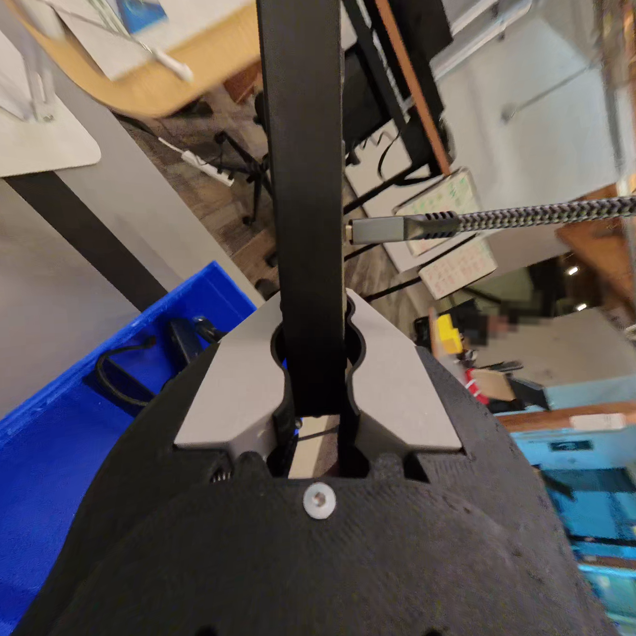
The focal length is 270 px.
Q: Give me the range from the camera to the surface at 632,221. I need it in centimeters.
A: approximately 333.1 cm
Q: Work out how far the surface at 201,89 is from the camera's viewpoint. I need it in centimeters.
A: approximately 22.0 cm
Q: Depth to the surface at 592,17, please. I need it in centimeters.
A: approximately 264.7 cm
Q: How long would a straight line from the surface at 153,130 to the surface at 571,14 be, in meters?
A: approximately 4.153 m
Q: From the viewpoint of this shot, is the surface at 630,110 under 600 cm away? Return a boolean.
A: true
